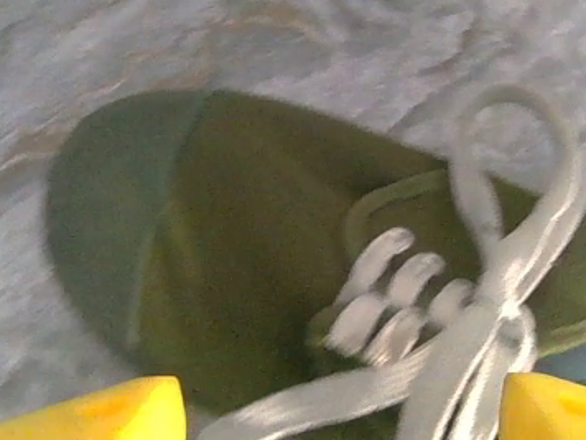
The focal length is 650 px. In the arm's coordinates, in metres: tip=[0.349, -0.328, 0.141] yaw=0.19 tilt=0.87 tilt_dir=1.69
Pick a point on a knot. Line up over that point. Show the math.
Knot: at (506, 325)
Where the gripper would land: (314, 433)
Offset right in the image ≈ 0.044 m
Offset up in the image ≈ 0.024 m
Image right, in the arm's axes = (cos(yaw), sin(yaw)) = (cos(0.19), sin(0.19)) = (0.982, 0.189)
Image up, in the arm's axes = (-sin(yaw), cos(yaw)) = (-0.189, 0.982)
Move = offset right × image right + offset up × image up = 0.044 × (0.982, 0.189) + 0.024 × (-0.189, 0.982) = (0.039, 0.032) m
Target = tip + move = (0.349, -0.328) + (0.039, 0.032) = (0.388, -0.296) m
Length of the move = √(0.039² + 0.032²) = 0.050 m
Lined up before moving (within 0.02 m)? 0.050 ≥ 0.02, so no
